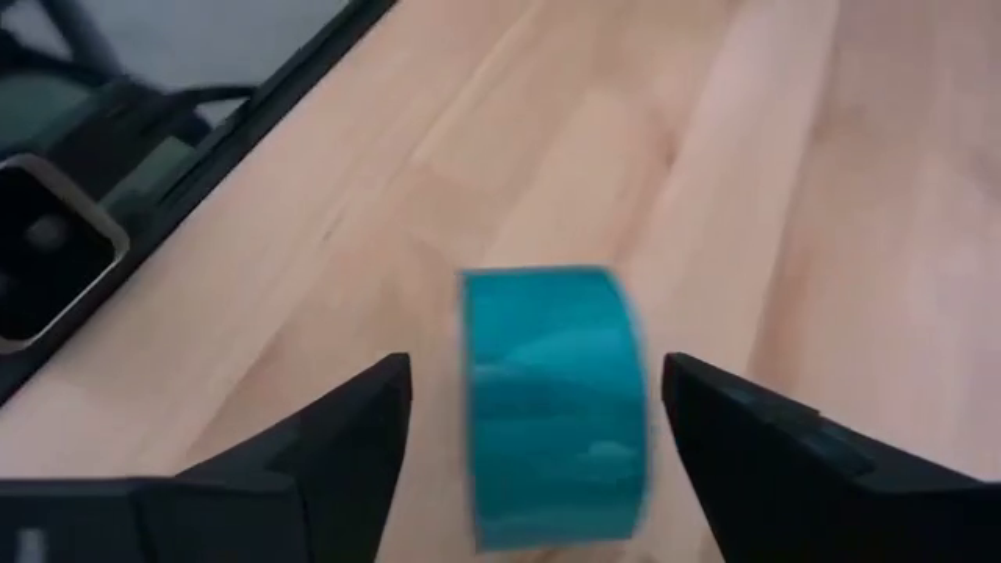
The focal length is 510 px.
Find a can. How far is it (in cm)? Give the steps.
Pixel: (551, 398)
Opposite edges: (466, 410), (646, 404)
Size in the image = sqrt((646 - 466)^2 + (410 - 404)^2) = 180 px
Actual size: about 3.2 cm
Distance from the camera = focal length * actual size / size in the image = 510 * 3.2 / 180 = 9.1 cm
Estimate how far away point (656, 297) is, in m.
0.17
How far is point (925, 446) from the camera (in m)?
0.15
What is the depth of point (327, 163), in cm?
19.1
